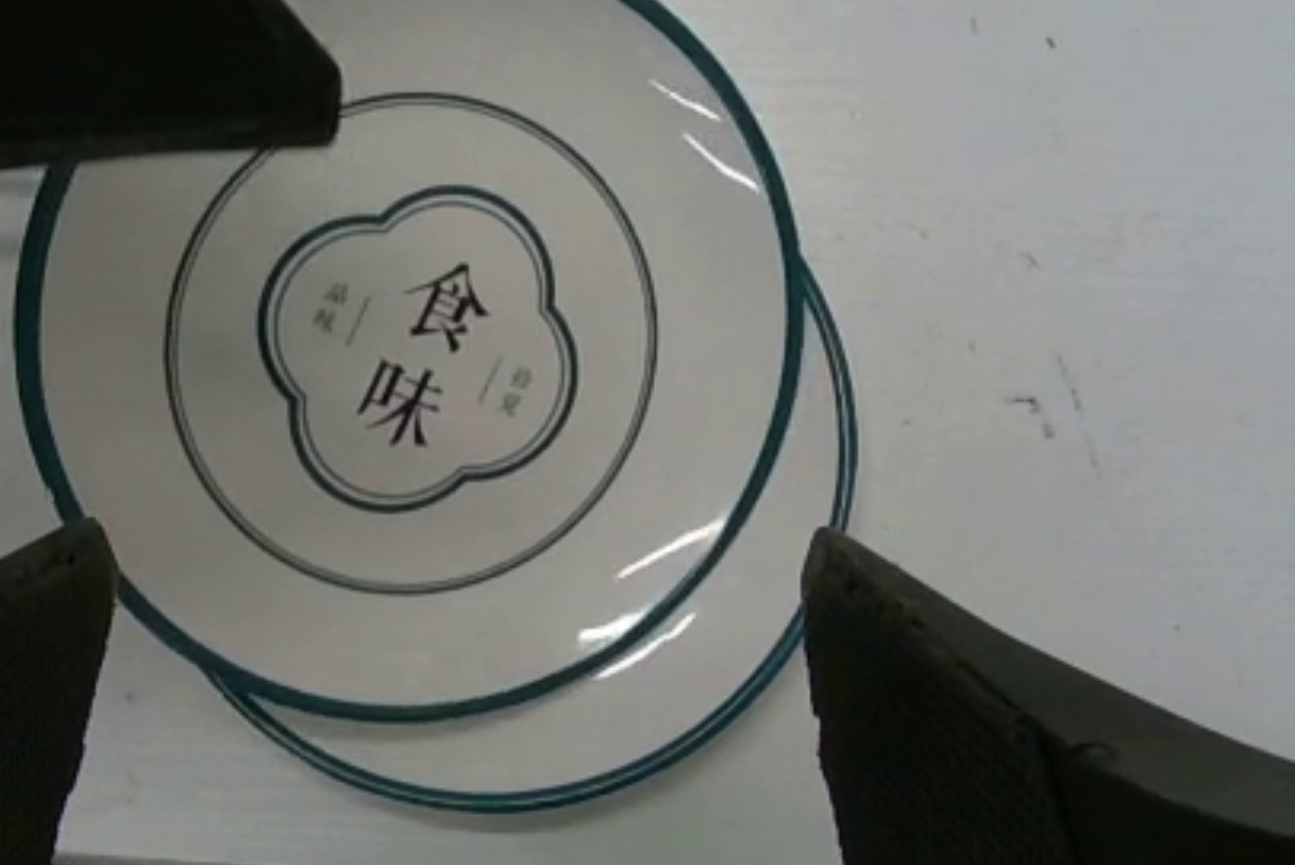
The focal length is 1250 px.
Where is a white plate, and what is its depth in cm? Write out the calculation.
Position in the image: (416, 400)
Edges: (139, 618), (705, 51)
Apparent span = sqrt((705 - 139)^2 + (618 - 51)^2) = 801 px
Physical span: about 20.9 cm
Distance = focal length * physical span / apparent span = 1250 * 20.9 / 801 = 32.6 cm
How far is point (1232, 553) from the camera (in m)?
0.308
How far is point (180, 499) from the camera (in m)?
0.322
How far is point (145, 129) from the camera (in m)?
0.165
